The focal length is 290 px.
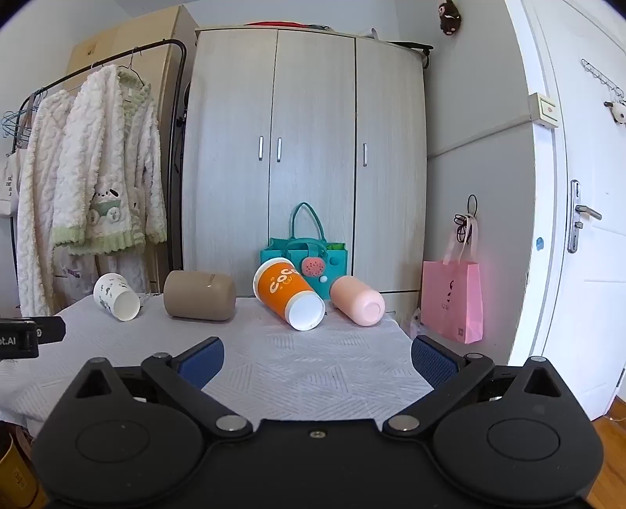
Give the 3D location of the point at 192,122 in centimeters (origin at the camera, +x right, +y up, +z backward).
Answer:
(-49.3, 60.5, -98.5)

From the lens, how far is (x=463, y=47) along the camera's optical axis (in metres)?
0.791

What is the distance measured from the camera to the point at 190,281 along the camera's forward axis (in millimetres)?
419

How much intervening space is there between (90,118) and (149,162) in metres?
0.351

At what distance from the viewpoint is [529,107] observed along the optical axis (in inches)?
21.69

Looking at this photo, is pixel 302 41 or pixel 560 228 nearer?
pixel 560 228

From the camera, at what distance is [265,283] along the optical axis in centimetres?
47.9

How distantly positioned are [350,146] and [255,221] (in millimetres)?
498

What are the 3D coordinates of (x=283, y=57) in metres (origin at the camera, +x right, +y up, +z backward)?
(-0.133, 0.916, -0.991)

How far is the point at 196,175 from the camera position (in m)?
1.039

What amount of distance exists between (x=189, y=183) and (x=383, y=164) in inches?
31.85

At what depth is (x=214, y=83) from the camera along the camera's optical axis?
0.963 metres

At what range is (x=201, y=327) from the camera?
40.7cm

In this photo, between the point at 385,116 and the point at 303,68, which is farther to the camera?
the point at 385,116

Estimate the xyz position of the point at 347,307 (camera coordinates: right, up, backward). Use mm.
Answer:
(51, -55, -458)

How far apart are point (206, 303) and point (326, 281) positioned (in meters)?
0.631

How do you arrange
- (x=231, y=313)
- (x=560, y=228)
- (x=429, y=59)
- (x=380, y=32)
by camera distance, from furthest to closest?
(x=380, y=32) > (x=429, y=59) > (x=560, y=228) > (x=231, y=313)

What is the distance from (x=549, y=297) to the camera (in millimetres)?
653

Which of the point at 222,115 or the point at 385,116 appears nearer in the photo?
the point at 222,115

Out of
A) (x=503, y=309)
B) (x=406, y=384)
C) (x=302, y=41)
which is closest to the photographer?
(x=406, y=384)

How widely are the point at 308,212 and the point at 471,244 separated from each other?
0.628m

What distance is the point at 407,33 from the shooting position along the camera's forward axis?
1.250 meters

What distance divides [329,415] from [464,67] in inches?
49.29
